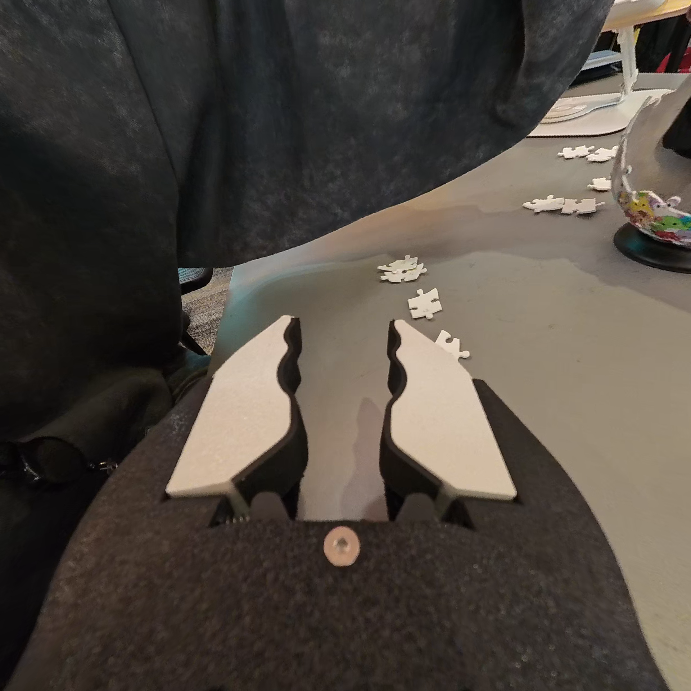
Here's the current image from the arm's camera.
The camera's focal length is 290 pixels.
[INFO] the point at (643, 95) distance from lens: 434 mm.
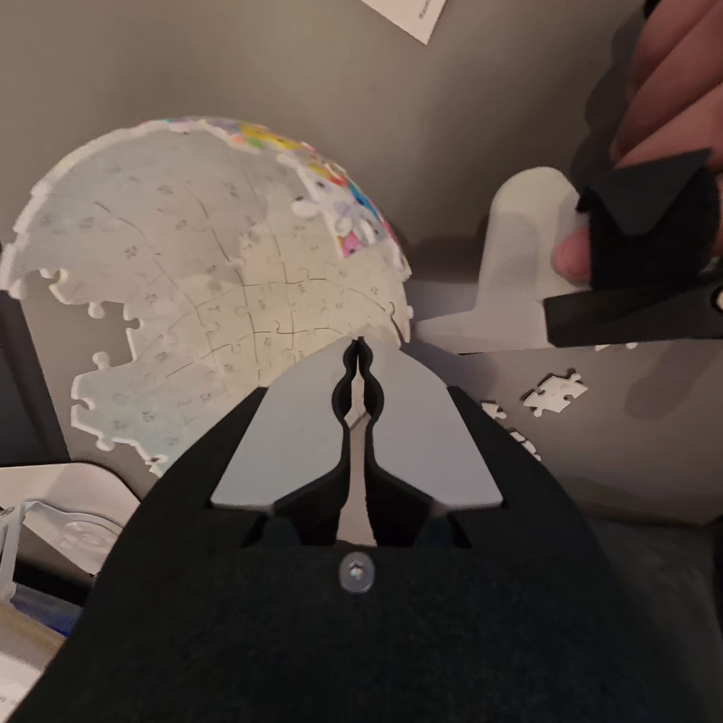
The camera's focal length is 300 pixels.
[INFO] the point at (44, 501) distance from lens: 324 mm.
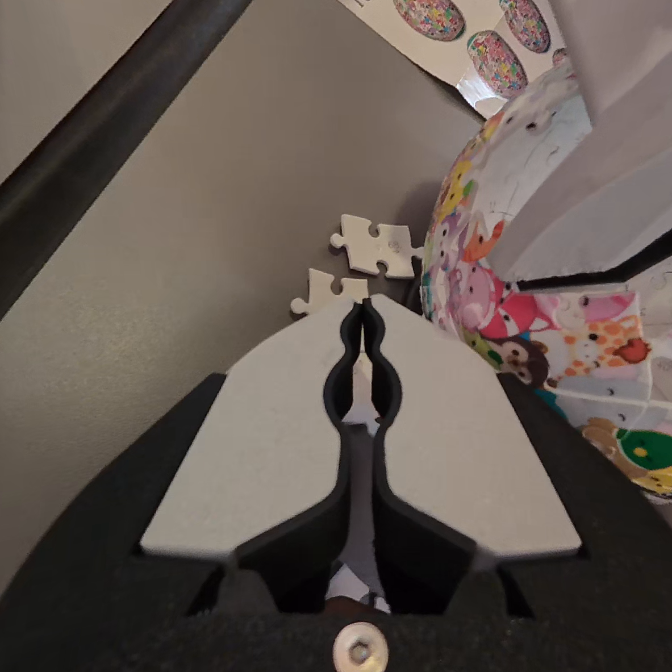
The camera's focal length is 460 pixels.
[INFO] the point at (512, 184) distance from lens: 111 mm.
